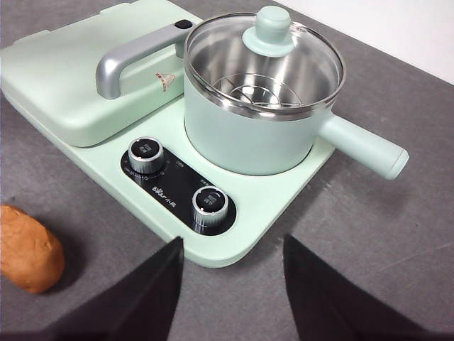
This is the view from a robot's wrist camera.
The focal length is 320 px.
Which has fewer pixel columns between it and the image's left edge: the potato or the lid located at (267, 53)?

the potato

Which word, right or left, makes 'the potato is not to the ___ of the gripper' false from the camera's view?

left

